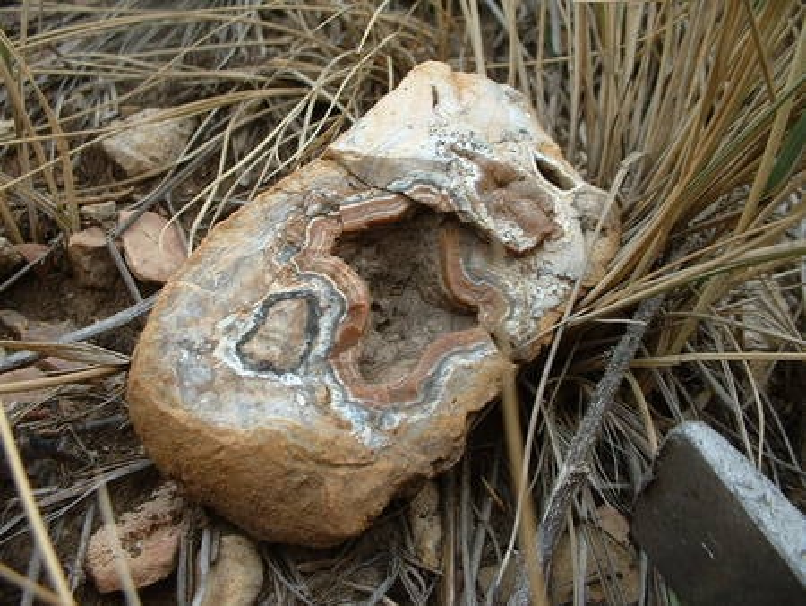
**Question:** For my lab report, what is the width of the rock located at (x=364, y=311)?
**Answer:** 6.8 centimetres

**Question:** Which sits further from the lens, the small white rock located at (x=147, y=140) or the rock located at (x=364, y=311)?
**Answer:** The small white rock

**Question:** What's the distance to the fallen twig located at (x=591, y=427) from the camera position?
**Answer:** 32.6 centimetres

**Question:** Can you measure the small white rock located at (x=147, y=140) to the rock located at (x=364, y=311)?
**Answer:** 12.0 centimetres

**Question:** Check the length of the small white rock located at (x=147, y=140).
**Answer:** 2.6 centimetres

